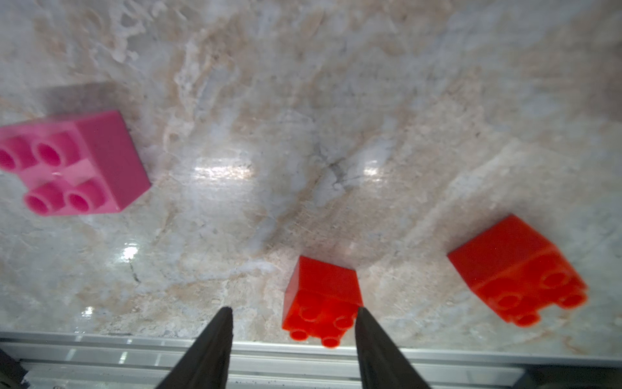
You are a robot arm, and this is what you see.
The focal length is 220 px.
To reach the small red brick at (x=321, y=300), the hand has to go right.
Along its own axes, the gripper should go toward the pink brick at (x=70, y=164) by 7.4 cm to the left and 6.5 cm up.
The gripper's vertical error to the small red brick at (x=321, y=300), expressed in its own frame, is 0.4 cm up.
